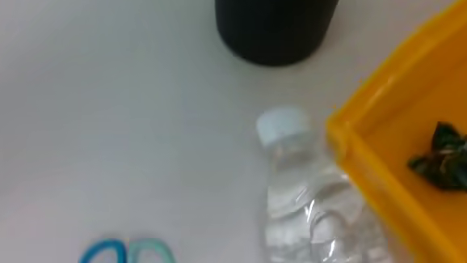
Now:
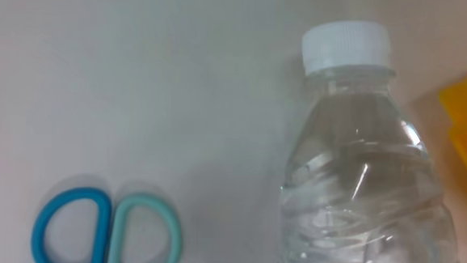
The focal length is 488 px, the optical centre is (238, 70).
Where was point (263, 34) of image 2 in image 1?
[216, 119]
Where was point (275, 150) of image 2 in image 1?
[233, 197]
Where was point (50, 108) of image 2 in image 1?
[81, 192]
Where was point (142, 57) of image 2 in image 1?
[137, 149]
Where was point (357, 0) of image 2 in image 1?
[277, 85]
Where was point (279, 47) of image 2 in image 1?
[228, 126]
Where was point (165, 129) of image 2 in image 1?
[156, 194]
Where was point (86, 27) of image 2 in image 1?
[99, 135]
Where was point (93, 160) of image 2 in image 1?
[112, 222]
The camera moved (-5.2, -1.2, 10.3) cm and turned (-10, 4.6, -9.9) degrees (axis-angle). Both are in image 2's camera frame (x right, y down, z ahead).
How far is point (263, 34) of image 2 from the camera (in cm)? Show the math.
Match in image 1: (216, 119)
Lens distortion: small
With the camera's turn undone = (216, 119) rotated by (10, -4.6, 9.9) degrees = (176, 26)
Shift in x = 176 - 263 = -87 px
Pixels from centre = 176 - 238 = -62 px
Depth = (focal length * move right - pixels from centre * move ahead) / shift = (488 * (-5.2) - (-62) * 10.3) / (-87) = (-2537.6 - (-638.6)) / (-87) = -1899 / (-87) = 21.8 cm
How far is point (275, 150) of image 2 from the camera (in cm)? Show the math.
Match in image 1: (233, 197)
Lens distortion: small
With the camera's turn undone = (233, 197) rotated by (10, -4.6, 9.9) degrees = (180, 104)
Shift in x = 180 - 275 = -95 px
Pixels from centre = 180 - 238 = -58 px
Depth = (focal length * move right - pixels from centre * move ahead) / shift = (488 * (-5.2) - (-58) * 10.3) / (-95) = (-2537.6 - (-597.4)) / (-95) = -1940.2 / (-95) = 20.4 cm
